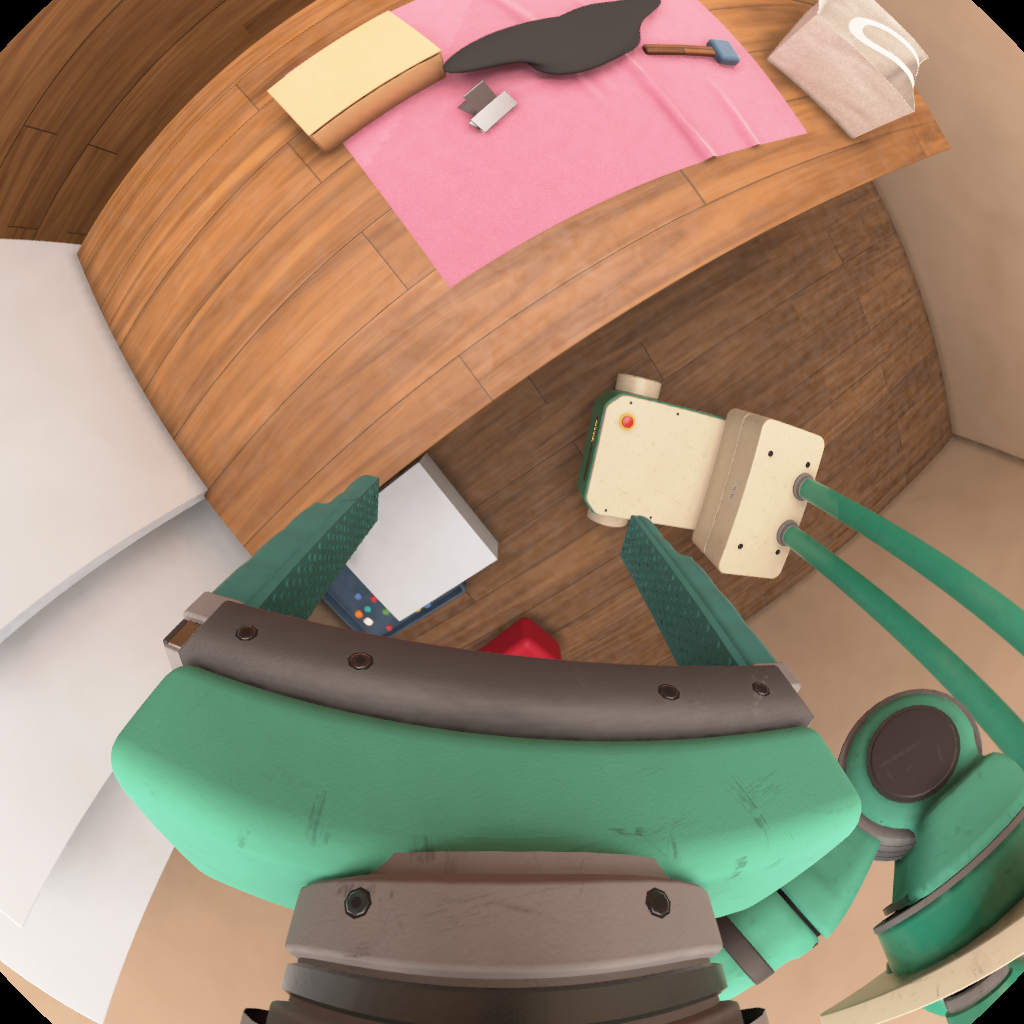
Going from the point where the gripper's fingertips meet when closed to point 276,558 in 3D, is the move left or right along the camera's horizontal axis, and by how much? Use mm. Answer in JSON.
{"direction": "left", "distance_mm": 67}

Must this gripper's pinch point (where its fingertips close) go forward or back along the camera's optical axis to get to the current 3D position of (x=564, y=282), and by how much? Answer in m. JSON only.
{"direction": "forward", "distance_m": 0.294}

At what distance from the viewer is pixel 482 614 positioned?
156.2 cm

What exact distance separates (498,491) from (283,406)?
89.0 centimetres

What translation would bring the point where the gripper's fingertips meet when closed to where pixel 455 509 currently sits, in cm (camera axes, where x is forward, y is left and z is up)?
(106.0, 17.0, 1.1)

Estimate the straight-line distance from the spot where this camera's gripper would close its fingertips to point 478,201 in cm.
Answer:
49.7

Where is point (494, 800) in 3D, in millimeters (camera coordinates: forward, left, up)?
(46, 2, -38)

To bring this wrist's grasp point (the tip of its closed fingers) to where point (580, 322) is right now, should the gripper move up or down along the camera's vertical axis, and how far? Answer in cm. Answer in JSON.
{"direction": "up", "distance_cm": 26.3}

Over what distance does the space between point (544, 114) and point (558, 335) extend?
14.04 inches

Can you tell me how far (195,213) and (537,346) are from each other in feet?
2.105

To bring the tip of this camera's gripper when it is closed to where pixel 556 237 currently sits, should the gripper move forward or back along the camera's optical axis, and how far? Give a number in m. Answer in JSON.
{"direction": "forward", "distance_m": 0.270}

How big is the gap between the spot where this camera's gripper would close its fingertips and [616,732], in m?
0.152

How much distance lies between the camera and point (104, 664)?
340 mm

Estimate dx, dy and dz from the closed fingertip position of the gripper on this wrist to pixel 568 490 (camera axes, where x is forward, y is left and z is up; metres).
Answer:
(1.180, -0.195, 0.075)

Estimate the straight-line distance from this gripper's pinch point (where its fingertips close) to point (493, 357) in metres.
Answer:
0.395

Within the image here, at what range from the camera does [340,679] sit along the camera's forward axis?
62 mm

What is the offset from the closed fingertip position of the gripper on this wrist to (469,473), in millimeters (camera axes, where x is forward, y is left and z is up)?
(1154, 136, 130)

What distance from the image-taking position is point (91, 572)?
0.383 metres

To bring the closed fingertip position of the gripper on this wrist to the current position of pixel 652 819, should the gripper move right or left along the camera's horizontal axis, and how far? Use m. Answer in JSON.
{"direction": "right", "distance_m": 0.024}

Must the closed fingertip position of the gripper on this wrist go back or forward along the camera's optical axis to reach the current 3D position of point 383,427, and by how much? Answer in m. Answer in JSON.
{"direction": "forward", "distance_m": 0.363}
